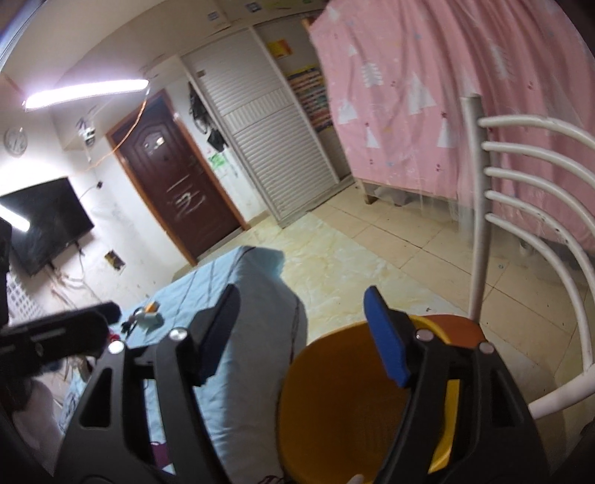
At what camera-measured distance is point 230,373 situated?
0.177m

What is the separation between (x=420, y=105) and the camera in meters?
0.902

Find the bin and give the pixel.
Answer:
(334, 408)

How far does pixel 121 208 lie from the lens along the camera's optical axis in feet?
6.888

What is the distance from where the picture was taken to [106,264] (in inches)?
55.28

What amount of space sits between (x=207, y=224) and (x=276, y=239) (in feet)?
3.487

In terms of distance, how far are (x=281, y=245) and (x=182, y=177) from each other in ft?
4.973

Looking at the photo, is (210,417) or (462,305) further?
(462,305)

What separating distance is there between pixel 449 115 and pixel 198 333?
1.137 metres

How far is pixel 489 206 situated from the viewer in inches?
10.00

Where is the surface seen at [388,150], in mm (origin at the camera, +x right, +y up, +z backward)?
(531, 510, -1264)

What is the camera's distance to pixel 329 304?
1198 mm

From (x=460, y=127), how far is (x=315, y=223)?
1455mm

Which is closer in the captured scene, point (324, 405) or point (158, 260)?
point (324, 405)

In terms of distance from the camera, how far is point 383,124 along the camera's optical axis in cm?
119.1

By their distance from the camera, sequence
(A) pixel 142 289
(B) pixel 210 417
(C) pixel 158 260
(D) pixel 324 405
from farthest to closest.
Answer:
(C) pixel 158 260 → (A) pixel 142 289 → (D) pixel 324 405 → (B) pixel 210 417

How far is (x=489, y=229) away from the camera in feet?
0.887

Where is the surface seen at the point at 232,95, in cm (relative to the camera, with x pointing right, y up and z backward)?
(-62.0, 124.8, -171.2)
